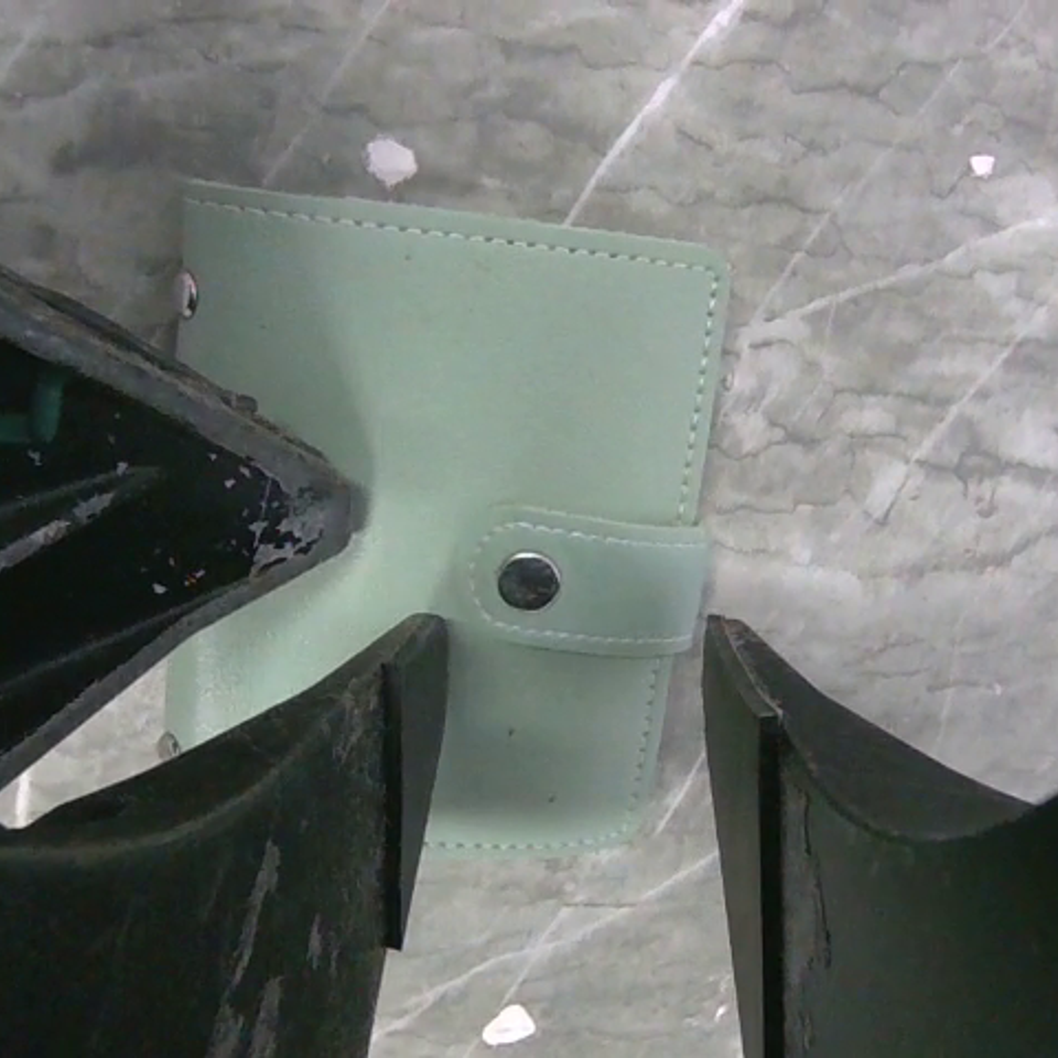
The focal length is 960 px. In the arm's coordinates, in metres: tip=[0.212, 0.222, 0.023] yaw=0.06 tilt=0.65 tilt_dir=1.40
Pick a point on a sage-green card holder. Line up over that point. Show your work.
Sage-green card holder: pixel (479, 351)
Where the gripper would land: (564, 620)
Error right in the picture ≈ -0.012 m
Error up in the picture ≈ 0.044 m
Picture right, in the arm's axes = (cos(yaw), sin(yaw)) = (cos(0.06), sin(0.06)) = (0.998, 0.060)
Picture up, in the arm's axes = (-sin(yaw), cos(yaw)) = (-0.060, 0.998)
Move = error right · picture right + error up · picture up = -0.012 · (0.998, 0.060) + 0.044 · (-0.060, 0.998) = (-0.015, 0.043) m
Goal = tip + move = (0.212, 0.222) + (-0.015, 0.043) = (0.197, 0.265) m
Distance to move = √((-0.015)² + 0.043²) = 0.046 m
Lined up already (within 0.02 m)? 0.046 ≥ 0.02, so no
